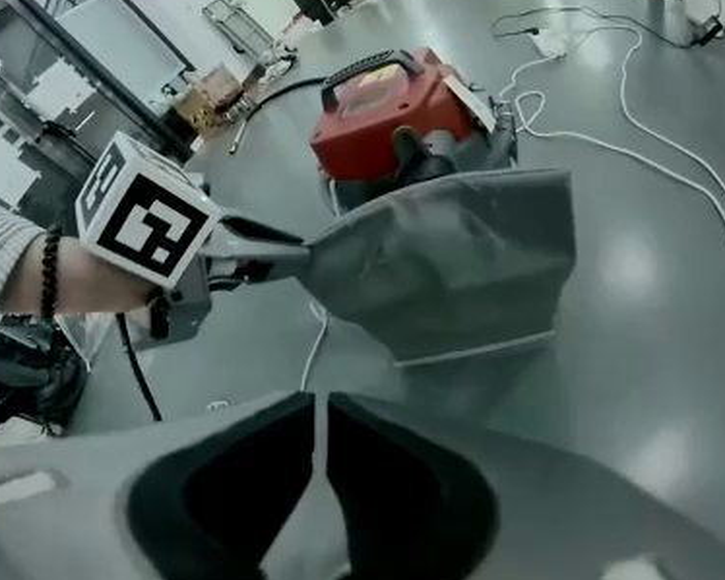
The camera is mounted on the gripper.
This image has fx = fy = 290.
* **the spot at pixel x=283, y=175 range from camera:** 1097 mm
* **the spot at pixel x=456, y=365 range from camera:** 503 mm
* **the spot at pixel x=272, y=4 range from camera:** 2232 mm
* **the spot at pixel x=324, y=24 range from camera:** 2566 mm
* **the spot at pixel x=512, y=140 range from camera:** 360 mm
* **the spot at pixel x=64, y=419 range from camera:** 1044 mm
